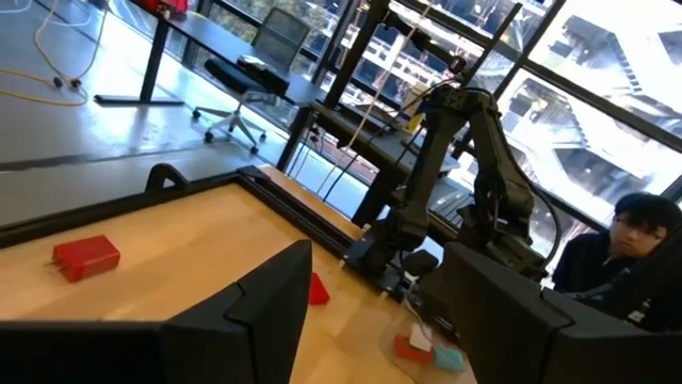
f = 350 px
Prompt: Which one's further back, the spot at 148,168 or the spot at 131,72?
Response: In this photo, of the spot at 148,168 and the spot at 131,72, the more distant one is the spot at 131,72.

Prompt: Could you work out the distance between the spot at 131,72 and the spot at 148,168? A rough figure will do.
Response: A string stretched from the spot at 131,72 to the spot at 148,168 would measure 1.6 metres.

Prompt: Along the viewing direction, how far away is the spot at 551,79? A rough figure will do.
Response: The spot at 551,79 has a depth from the camera of 3.0 metres.

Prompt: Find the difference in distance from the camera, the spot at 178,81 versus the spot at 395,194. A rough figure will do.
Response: The distance from the camera to the spot at 178,81 exceeds that to the spot at 395,194 by 2.5 metres.

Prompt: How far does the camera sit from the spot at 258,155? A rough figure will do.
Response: Relative to the camera, the spot at 258,155 sits at a depth of 3.1 metres.

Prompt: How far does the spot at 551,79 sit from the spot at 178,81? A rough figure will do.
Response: The Euclidean distance from the spot at 178,81 to the spot at 551,79 measures 3.5 metres.

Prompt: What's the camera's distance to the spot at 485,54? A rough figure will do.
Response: The range from the camera to the spot at 485,54 is 0.9 metres.

